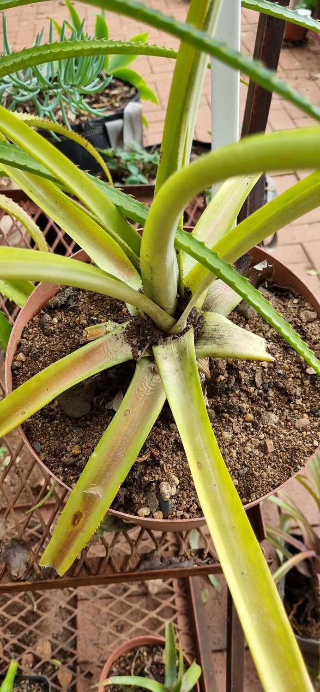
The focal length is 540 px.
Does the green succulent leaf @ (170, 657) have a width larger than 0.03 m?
no
